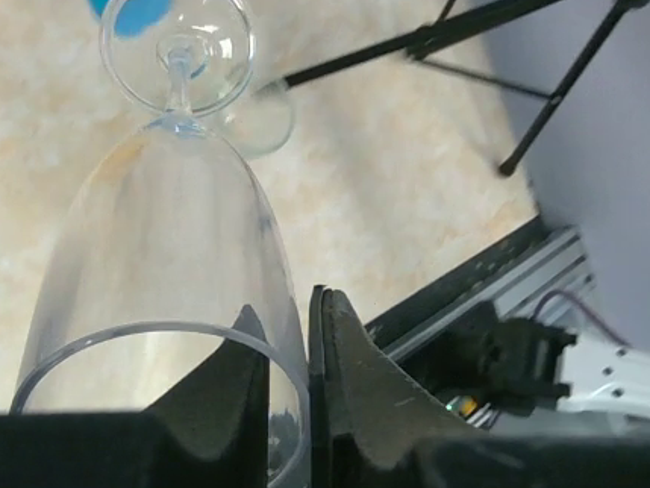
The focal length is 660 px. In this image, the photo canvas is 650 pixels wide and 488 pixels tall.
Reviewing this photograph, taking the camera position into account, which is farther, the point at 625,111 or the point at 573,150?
the point at 573,150

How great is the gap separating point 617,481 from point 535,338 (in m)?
0.598

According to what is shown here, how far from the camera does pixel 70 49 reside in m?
0.498

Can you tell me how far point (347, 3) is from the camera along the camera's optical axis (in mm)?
684

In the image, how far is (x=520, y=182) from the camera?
84.2cm

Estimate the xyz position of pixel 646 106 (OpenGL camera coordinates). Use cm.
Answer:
(37.3, 16.0, -76.8)

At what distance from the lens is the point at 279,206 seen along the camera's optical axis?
60.9 centimetres

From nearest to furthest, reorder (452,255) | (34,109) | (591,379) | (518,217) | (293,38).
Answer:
(34,109) → (591,379) → (293,38) → (452,255) → (518,217)

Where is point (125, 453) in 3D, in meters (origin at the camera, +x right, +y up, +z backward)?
(-0.010, -0.011, -0.033)

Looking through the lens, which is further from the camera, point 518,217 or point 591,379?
point 518,217

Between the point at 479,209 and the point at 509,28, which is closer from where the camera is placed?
the point at 479,209

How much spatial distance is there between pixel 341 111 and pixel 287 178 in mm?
102

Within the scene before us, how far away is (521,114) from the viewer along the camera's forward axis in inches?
33.78

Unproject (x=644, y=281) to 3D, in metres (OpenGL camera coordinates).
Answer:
(0.408, -0.047, -0.853)

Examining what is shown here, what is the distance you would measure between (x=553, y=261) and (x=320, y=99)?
1.320 ft

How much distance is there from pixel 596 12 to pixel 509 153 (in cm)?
19.0

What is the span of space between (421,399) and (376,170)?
2.007 ft

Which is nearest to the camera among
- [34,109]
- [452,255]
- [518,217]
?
[34,109]

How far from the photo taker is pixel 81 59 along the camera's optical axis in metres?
0.502

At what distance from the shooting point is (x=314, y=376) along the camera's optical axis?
3.91 inches

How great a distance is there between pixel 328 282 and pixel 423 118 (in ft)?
0.767

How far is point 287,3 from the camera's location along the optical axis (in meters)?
0.634

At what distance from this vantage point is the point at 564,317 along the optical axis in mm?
868
